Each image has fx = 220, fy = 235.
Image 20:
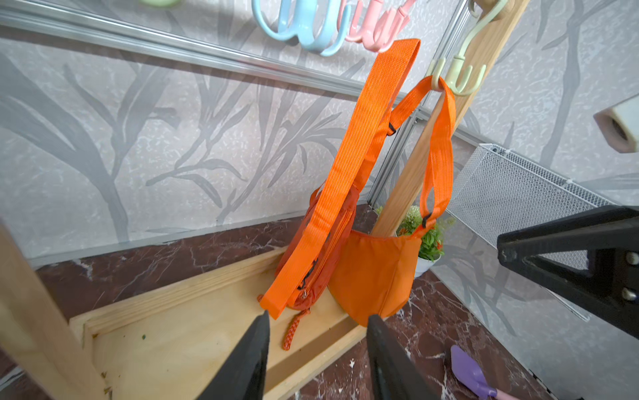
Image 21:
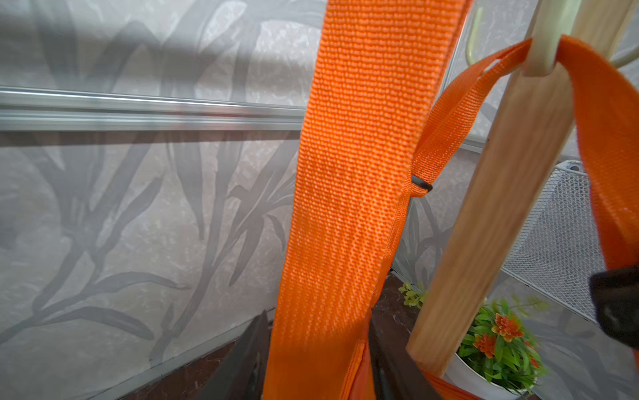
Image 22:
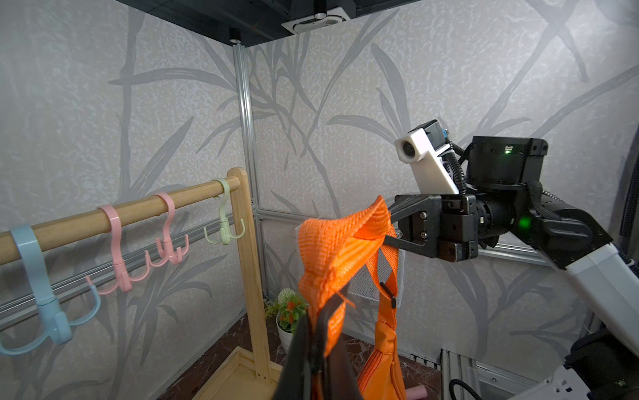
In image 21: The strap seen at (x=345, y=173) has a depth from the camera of seventy-seven millimetres.
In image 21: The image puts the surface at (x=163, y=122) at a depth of two hundred fifty millimetres.
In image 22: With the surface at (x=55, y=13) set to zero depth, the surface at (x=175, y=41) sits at one hundred ninety-four millimetres.
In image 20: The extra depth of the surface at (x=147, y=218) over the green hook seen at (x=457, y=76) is one hundred ninety-one millimetres.
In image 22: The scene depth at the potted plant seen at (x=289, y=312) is six hundred seventy-six millimetres.
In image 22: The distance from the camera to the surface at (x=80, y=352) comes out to five hundred six millimetres.
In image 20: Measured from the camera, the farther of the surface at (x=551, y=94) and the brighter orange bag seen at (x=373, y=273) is the surface at (x=551, y=94).
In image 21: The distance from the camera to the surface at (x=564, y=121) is one hundred fifty-five millimetres.
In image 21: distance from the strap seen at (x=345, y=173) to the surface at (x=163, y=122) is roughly two hundred sixty-one millimetres
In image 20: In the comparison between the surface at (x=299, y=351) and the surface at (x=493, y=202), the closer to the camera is the surface at (x=299, y=351).
